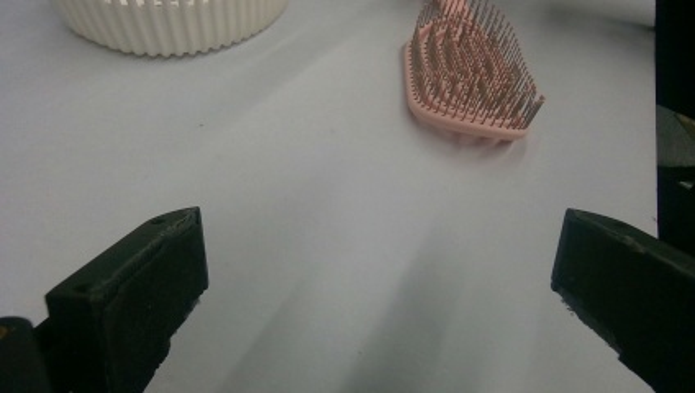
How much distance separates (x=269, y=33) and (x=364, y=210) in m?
0.151

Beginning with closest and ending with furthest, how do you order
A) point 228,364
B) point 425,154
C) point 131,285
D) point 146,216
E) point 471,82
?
point 131,285 < point 228,364 < point 146,216 < point 425,154 < point 471,82

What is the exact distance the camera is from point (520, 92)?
228 millimetres

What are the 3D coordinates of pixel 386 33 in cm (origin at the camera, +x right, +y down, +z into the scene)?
(2.9, -12.2, 26.5)

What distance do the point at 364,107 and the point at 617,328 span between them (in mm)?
165

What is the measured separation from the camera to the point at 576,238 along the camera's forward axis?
0.264ft

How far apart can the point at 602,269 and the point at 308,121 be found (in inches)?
6.02

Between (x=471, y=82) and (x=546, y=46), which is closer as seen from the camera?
(x=471, y=82)

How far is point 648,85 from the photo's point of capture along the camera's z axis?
277mm

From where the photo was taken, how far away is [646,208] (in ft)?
0.640

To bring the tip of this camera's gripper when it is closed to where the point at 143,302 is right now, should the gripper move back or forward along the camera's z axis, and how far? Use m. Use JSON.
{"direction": "back", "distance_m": 0.049}

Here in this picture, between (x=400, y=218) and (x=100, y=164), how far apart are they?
138 millimetres

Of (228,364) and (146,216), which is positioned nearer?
(228,364)

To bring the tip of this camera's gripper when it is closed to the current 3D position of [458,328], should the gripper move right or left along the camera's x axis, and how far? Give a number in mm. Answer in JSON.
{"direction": "right", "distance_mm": 34}

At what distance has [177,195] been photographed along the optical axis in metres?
0.155

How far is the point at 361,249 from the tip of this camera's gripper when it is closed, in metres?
0.042

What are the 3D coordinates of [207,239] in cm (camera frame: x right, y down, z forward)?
(-5.7, 1.8, 14.4)

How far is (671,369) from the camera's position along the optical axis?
62 mm

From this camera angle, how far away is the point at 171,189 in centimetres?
15.7

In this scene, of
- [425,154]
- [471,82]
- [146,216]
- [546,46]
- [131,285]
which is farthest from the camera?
[546,46]

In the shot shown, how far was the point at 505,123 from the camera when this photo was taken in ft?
0.665

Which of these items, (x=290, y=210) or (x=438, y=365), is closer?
(x=438, y=365)

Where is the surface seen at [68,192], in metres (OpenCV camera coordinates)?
(-0.117, -0.002, 0.148)

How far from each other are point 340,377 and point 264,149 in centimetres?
11.0

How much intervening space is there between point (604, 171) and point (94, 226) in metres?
0.263

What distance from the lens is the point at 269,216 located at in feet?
0.510

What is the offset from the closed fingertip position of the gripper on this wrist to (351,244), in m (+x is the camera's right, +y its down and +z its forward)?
(-0.008, 0.013, 0.040)
